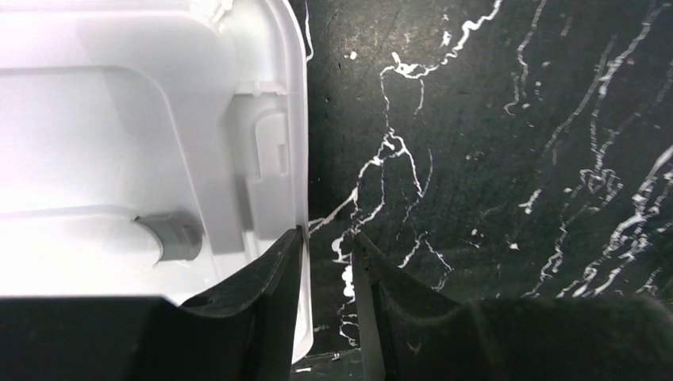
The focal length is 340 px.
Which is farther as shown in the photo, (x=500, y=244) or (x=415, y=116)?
(x=500, y=244)

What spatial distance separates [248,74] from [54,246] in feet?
0.356

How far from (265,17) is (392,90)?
49mm

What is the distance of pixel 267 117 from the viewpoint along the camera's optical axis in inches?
4.69

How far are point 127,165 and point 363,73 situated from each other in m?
0.089

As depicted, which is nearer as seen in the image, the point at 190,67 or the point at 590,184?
the point at 190,67

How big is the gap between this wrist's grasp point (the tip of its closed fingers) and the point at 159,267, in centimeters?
7.7

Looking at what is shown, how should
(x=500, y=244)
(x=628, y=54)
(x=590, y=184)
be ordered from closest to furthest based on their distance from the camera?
(x=628, y=54), (x=590, y=184), (x=500, y=244)

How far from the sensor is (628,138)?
0.158 metres

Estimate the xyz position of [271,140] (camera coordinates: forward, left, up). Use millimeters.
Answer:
(125, 21, 20)

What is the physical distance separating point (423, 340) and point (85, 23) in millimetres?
113

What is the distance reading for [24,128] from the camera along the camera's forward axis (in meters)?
0.107

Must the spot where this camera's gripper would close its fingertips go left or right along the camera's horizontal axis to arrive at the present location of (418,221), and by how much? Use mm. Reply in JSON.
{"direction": "right", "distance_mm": 46}

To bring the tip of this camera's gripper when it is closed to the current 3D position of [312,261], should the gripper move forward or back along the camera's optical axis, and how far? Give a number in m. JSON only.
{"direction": "forward", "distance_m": 0.028}

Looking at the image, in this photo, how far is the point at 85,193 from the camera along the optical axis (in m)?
0.126

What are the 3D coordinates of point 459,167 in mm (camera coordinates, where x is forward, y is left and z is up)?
(152, -57, 12)

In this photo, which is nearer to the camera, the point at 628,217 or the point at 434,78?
the point at 434,78

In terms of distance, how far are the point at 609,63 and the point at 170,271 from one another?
203 mm

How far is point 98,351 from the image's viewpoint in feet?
0.099

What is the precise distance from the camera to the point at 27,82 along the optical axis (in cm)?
9.9

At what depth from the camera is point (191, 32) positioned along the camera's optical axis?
9.7cm

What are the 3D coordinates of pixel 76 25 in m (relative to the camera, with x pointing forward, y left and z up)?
(0.092, 0.069, 0.046)

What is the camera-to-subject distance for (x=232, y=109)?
0.115m

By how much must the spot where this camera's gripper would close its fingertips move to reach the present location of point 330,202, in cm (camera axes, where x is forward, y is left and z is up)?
(0.3, -0.2, 1.4)

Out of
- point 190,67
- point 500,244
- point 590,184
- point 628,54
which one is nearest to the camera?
point 190,67

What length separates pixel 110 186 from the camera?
0.125 meters
